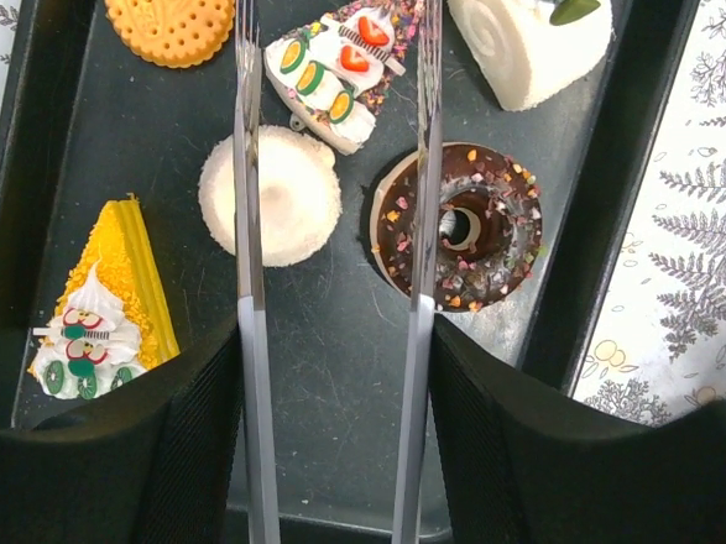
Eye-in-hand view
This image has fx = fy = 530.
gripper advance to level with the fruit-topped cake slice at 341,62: 9 cm
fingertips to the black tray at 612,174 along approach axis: 8 cm
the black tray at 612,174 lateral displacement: 11 cm right
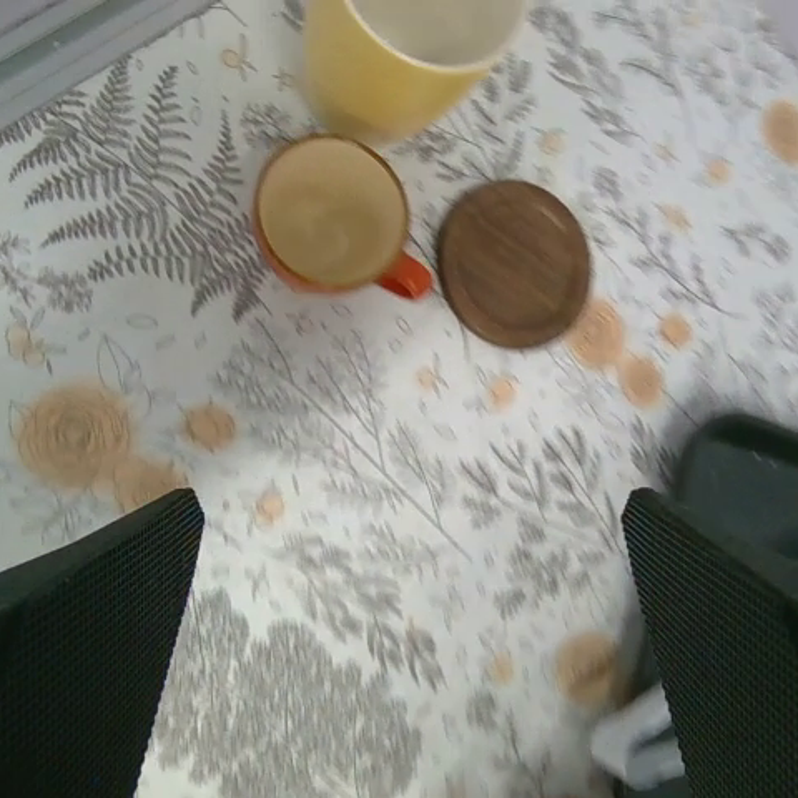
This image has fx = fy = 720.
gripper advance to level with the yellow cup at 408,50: 19 cm
